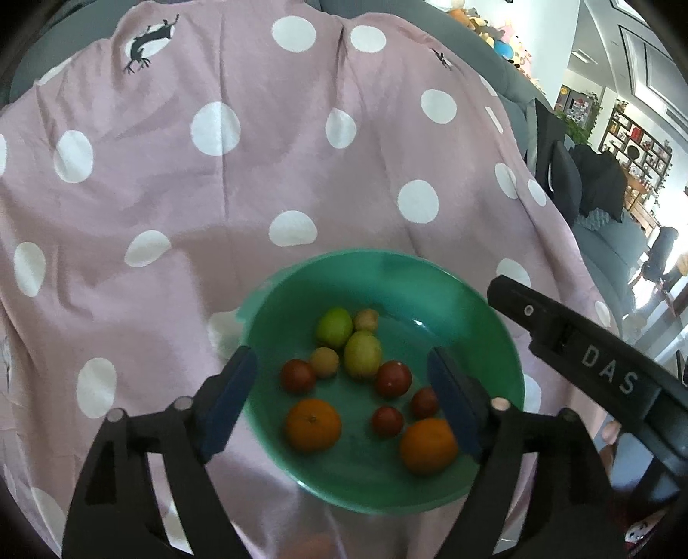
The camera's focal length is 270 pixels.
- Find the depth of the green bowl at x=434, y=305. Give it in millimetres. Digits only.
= 244
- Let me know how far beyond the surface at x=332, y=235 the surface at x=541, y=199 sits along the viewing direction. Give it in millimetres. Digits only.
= 89
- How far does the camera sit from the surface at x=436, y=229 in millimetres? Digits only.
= 374
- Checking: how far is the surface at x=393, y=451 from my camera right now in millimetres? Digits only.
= 180
